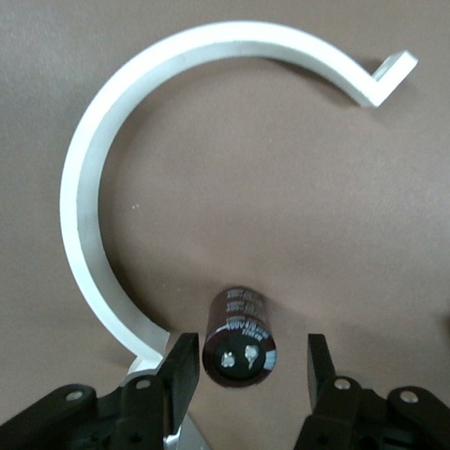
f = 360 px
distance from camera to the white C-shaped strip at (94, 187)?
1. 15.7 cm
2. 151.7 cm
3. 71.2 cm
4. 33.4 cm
1
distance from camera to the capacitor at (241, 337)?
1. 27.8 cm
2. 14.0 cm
2
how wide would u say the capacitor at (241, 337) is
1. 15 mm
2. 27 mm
2
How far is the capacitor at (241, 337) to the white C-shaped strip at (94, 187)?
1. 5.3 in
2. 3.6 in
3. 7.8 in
2
